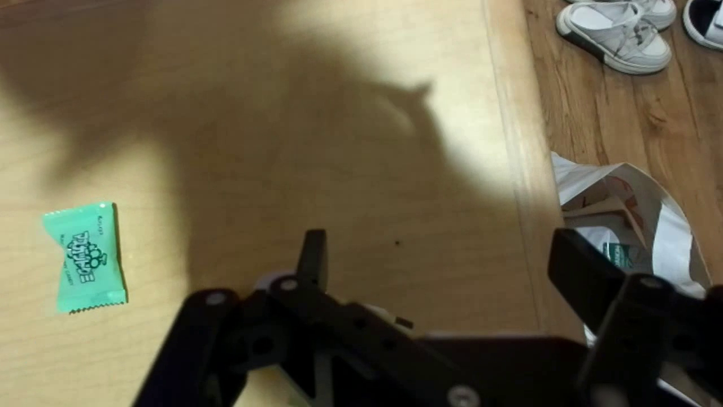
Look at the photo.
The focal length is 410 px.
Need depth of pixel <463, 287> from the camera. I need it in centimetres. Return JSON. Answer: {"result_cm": 20.4}
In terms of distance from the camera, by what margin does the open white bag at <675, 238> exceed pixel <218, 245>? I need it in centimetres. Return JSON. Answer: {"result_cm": 19.0}
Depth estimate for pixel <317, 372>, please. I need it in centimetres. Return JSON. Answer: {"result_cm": 9.7}
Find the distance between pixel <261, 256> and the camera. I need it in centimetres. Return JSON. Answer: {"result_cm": 22.3}
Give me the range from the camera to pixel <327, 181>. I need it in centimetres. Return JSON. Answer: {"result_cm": 22.2}
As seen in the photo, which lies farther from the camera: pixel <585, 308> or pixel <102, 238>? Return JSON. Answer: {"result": "pixel <102, 238>"}
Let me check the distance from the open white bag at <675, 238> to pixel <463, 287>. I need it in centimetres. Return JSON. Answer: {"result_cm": 33.9}
